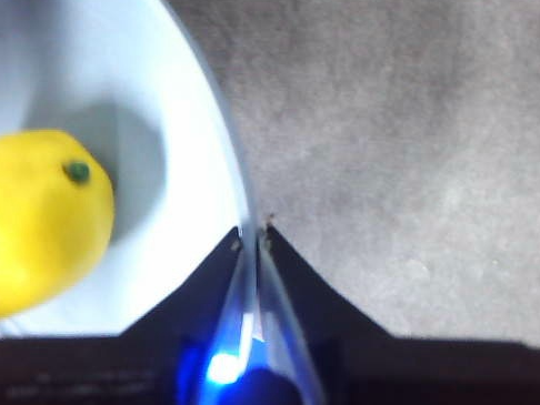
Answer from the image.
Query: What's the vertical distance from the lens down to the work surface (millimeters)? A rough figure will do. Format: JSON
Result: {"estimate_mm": 210}
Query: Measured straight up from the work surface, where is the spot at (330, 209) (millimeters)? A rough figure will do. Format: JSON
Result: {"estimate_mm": 0}
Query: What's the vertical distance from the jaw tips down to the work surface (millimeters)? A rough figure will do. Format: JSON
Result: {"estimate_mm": 105}
